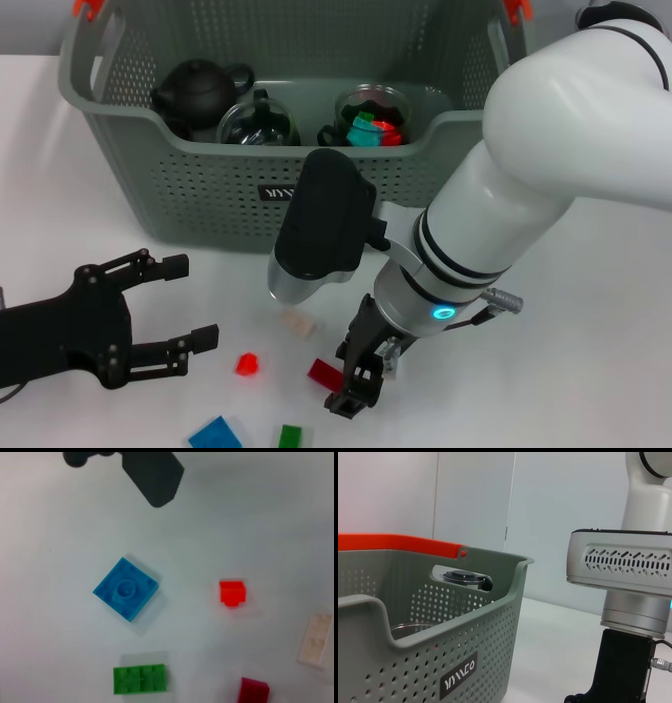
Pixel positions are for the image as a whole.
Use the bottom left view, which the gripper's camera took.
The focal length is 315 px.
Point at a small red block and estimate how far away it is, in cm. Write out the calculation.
Location: (233, 592)
Edge pixels: (232, 580), (232, 607)
Size in pixels = 607 - 580 = 27 px
Real size ≈ 1.8 cm
Depth = focal length · real size / size in pixels = 315 · 1.8 / 27 = 21.0 cm
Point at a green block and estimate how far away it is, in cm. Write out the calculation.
Location: (140, 680)
Edge pixels: (113, 681), (166, 677)
Size in pixels = √((166 - 113)² + (681 - 677)²) = 53 px
Real size ≈ 3.2 cm
Depth = focal length · real size / size in pixels = 315 · 3.2 / 53 = 19.0 cm
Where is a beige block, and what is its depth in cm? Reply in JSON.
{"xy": [314, 639], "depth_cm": 19.1}
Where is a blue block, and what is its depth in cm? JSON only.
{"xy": [125, 589], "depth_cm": 21.0}
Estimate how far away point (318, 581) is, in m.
0.210
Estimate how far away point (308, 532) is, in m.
0.220
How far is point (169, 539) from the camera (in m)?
0.228
